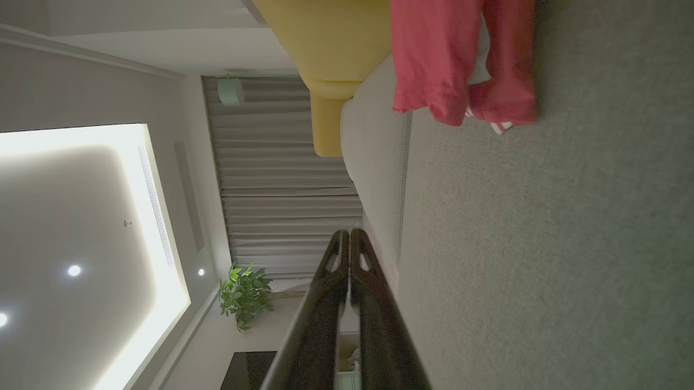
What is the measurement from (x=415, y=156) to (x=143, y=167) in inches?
126.92

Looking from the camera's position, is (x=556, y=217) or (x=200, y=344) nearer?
(x=556, y=217)

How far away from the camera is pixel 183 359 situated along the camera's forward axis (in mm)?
2927

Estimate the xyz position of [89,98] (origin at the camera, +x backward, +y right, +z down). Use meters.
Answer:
(-2.037, -2.058, -0.942)

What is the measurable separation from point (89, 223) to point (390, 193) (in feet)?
8.58

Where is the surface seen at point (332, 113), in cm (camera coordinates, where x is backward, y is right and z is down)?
(-279.1, -15.4, -108.2)

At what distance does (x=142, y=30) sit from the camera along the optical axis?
4.965ft

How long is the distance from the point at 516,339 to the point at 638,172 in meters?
0.11

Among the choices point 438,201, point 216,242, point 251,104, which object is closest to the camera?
point 438,201

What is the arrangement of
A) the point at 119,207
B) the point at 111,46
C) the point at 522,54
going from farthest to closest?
1. the point at 119,207
2. the point at 111,46
3. the point at 522,54

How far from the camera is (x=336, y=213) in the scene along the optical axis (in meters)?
4.12

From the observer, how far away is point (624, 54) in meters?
0.10

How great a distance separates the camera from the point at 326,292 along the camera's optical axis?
0.07m

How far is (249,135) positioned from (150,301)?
232.3 centimetres

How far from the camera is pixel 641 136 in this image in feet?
0.31

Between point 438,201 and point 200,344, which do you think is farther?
point 200,344

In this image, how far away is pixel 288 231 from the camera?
4173 millimetres

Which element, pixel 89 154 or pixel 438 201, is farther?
pixel 89 154

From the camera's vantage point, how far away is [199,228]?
12.783ft

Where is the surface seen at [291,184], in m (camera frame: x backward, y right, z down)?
(-3.921, -0.820, -0.475)

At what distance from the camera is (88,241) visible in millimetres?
2068

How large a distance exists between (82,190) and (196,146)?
1.76 metres

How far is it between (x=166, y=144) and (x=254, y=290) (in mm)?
2072
